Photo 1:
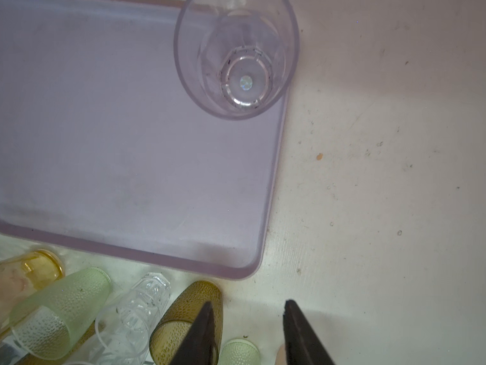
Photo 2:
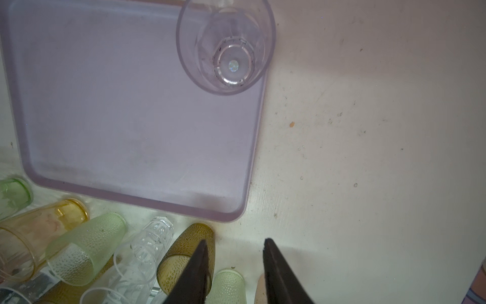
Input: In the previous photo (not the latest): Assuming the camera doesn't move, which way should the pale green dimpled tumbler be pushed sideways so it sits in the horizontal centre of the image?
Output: right
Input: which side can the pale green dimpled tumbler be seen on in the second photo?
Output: left
